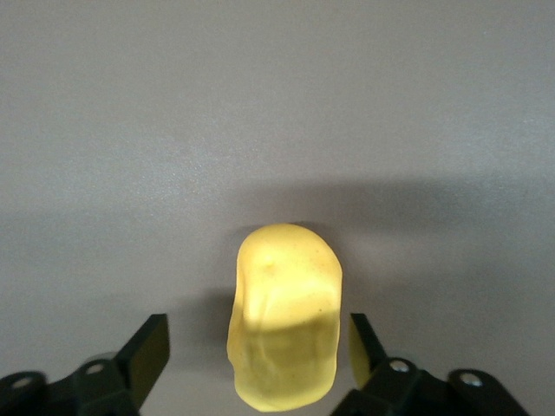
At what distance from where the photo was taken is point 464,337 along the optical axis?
190 millimetres

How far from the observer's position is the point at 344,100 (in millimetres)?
188

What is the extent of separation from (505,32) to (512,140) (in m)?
0.06

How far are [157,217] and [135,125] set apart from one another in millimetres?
55

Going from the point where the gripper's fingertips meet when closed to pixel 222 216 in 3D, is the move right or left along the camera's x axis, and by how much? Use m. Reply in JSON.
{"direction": "left", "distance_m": 0.023}

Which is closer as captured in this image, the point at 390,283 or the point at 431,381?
the point at 431,381

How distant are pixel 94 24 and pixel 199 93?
74mm

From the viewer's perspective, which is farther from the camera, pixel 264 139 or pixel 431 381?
pixel 264 139

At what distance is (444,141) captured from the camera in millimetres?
186

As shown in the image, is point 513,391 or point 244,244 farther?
point 513,391

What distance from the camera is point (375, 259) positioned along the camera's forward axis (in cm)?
19.1

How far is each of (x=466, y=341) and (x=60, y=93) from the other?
27.6 centimetres

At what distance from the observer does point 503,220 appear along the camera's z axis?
186 millimetres

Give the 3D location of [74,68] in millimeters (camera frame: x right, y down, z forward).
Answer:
(-121, -84, 195)

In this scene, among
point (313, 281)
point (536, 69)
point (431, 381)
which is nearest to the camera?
point (431, 381)

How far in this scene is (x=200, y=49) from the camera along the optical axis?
191mm

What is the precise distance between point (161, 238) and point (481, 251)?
0.18 metres

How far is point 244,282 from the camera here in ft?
0.50

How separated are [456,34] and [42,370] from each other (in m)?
0.31

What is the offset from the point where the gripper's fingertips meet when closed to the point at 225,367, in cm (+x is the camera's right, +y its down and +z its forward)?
(-2.2, 3.0, 3.4)

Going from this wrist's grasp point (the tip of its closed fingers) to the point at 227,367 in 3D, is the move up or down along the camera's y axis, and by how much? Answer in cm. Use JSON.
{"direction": "down", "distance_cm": 3.0}

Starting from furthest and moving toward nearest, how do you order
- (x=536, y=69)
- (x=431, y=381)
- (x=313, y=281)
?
(x=536, y=69)
(x=313, y=281)
(x=431, y=381)

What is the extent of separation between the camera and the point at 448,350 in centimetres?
19.1

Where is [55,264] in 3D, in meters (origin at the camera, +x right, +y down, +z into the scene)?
(-0.136, 0.032, 0.201)

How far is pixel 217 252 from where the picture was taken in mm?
195

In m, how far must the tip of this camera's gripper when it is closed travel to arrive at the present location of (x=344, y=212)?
0.08

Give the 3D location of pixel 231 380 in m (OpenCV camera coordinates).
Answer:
(-0.028, 0.100, 0.198)
